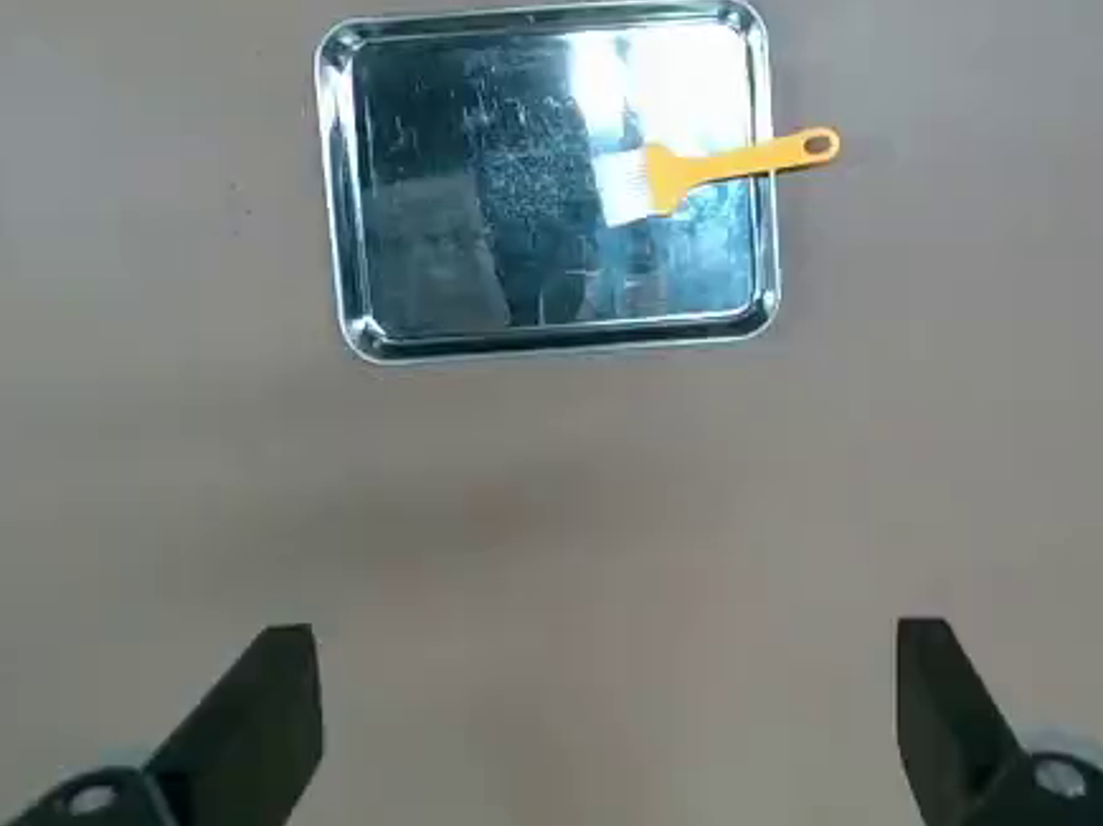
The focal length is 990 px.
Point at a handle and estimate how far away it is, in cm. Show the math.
Location: (815, 145)
Opposite edges: (695, 170), (837, 141)
Size in pixels = √((837 − 695)² + (170 − 141)²) = 145 px
Physical size ≈ 8.5 cm
Distance = focal length × physical size ÷ size in pixels = 990 × 8.5 ÷ 145 = 58.0 cm
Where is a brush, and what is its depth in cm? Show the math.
Location: (642, 183)
Opposite edges: (598, 193), (838, 139)
Size in pixels = √((838 − 598)² + (193 − 139)²) = 246 px
Physical size ≈ 14.7 cm
Distance = focal length × physical size ÷ size in pixels = 990 × 14.7 ÷ 246 = 59.2 cm
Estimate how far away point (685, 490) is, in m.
0.620
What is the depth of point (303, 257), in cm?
60.0
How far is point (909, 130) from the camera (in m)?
0.601
